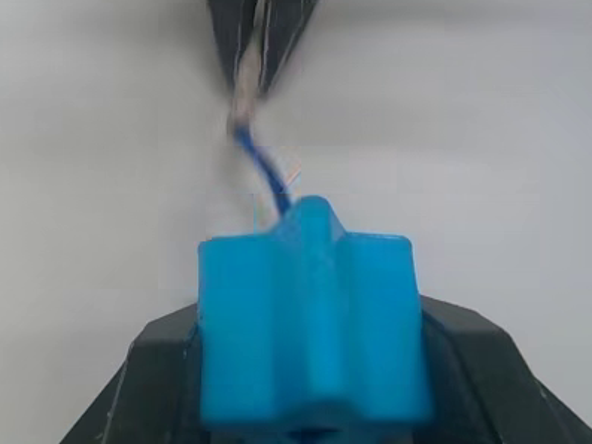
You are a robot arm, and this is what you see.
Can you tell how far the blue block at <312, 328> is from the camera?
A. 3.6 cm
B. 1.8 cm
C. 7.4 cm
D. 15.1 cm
C
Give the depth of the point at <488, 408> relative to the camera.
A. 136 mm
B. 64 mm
B
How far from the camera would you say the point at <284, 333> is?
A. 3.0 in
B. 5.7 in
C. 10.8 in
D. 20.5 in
A
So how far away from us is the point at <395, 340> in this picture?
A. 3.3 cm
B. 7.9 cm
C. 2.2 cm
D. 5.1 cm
B
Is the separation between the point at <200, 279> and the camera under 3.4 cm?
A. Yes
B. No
B
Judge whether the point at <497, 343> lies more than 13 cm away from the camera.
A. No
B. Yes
A
